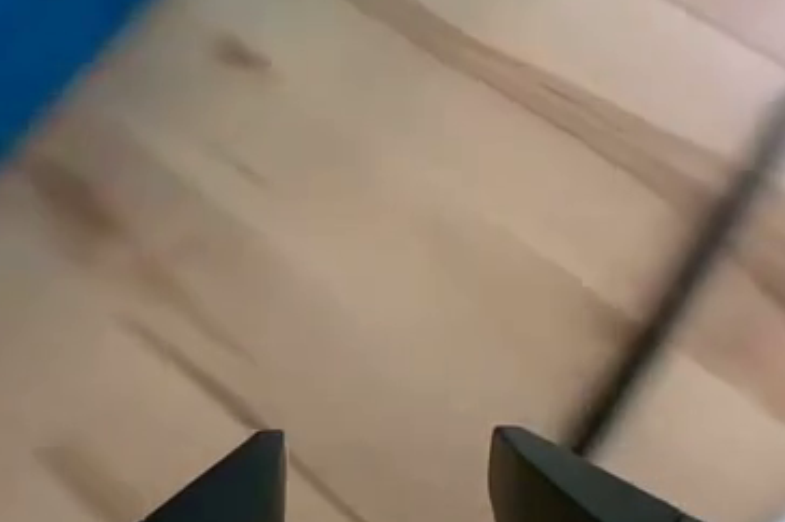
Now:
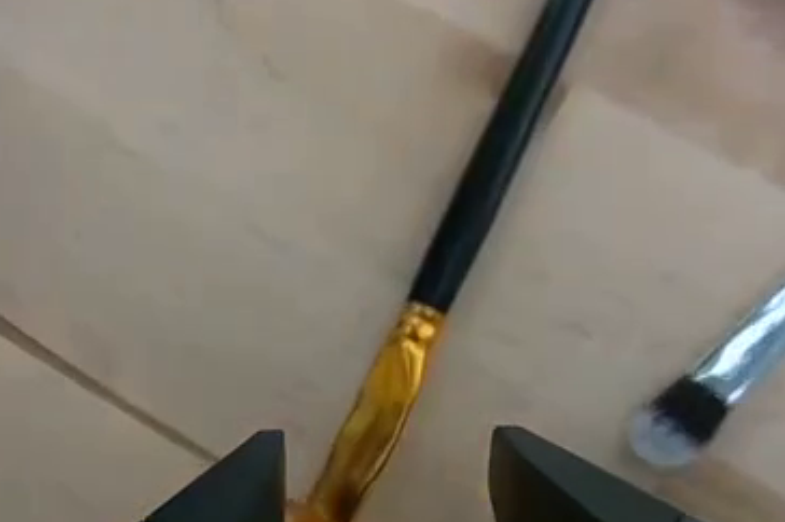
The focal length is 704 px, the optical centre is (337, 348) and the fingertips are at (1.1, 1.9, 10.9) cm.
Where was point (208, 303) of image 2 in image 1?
[412, 447]
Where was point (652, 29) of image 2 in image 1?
[732, 323]
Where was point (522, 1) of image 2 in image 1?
[649, 288]
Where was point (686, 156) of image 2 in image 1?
[744, 409]
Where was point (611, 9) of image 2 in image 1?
[705, 305]
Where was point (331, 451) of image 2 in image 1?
out of view
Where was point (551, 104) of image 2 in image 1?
[656, 359]
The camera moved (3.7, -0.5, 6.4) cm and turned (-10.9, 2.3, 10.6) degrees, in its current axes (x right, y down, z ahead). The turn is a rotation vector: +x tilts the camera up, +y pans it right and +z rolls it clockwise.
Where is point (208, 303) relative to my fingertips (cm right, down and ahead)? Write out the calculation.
Same point in image 1: (412, 447)
Lens distortion: small
Corrected for the turn = (412, 447) rotated by (10.9, -2.3, -10.6) degrees = (388, 300)
Shift in x = 388 − 208 = 180 px
Pixels from centre = 388 − 337 = 51 px
Depth = (focal length × move right − pixels from centre × move ahead) ÷ shift = (704 × 3.7 − 51 × 6.4) ÷ 180 = (2604.8 − 326.4) ÷ 180 = 2278.4 ÷ 180 = 12.7 cm
Right of the camera = (x − centre x) × depth ÷ focal length = (208 − 337) × 12.7 ÷ 704 = -2.3 cm
Down from the camera = (y − centre y) × depth ÷ focal length = (303 − 348) × 12.7 ÷ 704 = -0.8 cm
Offset = (right, down, depth) − fingertips = (-2.3, -0.8, 12.7) − (1.1, 1.9, 10.9) = (-3.4, -2.7, 1.8) cm
Is that point where the fingertips would close? no
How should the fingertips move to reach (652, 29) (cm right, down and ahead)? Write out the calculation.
Same point in image 1: (732, 323)
Lens distortion: small
Corrected for the turn = (732, 323) rotated by (10.9, -2.3, -10.6) degrees = (685, 117)
Shift in y = 117 − 29 = 88 px
Pixels from centre = 117 − 348 = -231 px
Depth = (focal length × move down − pixels from centre × move ahead) ÷ shift = (704 × (-0.5) − (-231) × 6.4) ÷ 88 = (-352 − (-1478.4)) ÷ 88 = 1126.4 ÷ 88 = 12.8 cm
Right of the camera = (x − centre x) × depth ÷ focal length = (652 − 337) × 12.8 ÷ 704 = 5.7 cm
Down from the camera = (y − centre y) × depth ÷ focal length = (29 − 348) × 12.8 ÷ 704 = -5.8 cm
Offset = (right, down, depth) − fingertips = (5.7, -5.8, 12.8) − (1.1, 1.9, 10.9) = (4.6, -7.7, 1.9) cm
Is that point where the fingertips would close? no
